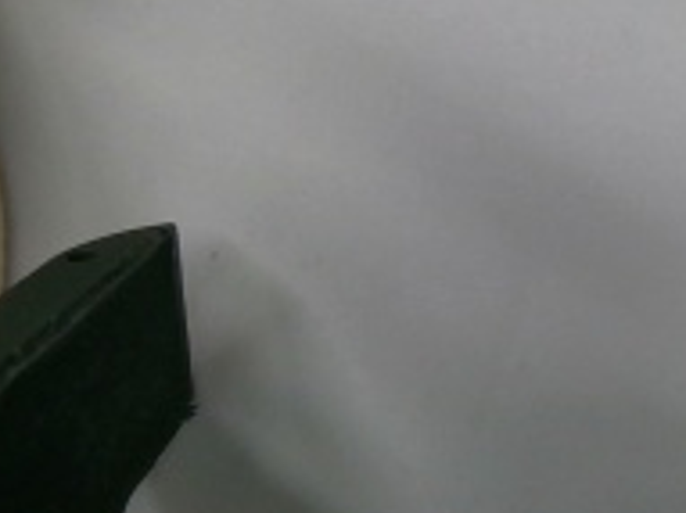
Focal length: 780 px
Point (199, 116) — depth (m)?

Looks like 0.146 m.

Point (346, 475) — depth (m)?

Looks like 0.128 m.

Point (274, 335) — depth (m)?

Looks like 0.135 m.

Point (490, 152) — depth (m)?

Looks like 0.132 m.

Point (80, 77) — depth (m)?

Looks like 0.153 m.

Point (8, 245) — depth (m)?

Looks like 0.150 m.

